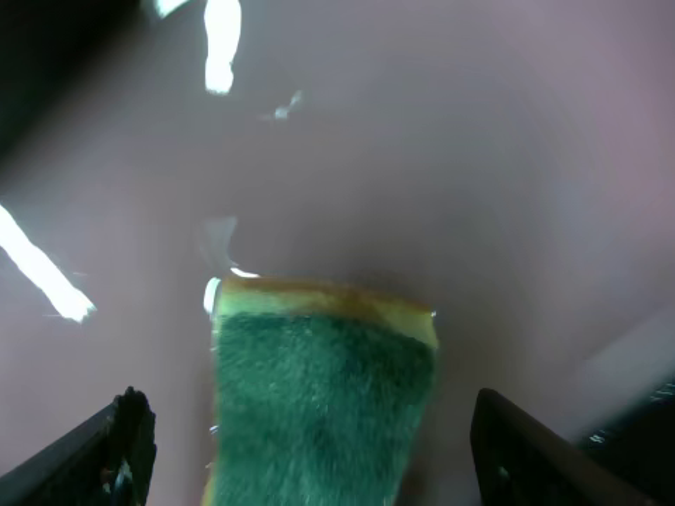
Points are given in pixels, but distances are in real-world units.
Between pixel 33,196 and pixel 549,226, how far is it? Around 14.1 cm, point to point.
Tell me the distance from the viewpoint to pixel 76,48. 10.9 cm, roughly.
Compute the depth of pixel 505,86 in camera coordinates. It's roughly 11.9 cm from the lens.
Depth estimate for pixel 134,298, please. Depth: 12.7 cm.
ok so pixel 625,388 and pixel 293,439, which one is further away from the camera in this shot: Pixel 625,388, it's more distant.
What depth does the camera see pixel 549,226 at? 12.8 cm from the camera.
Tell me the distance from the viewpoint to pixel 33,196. 11.9 cm, roughly.
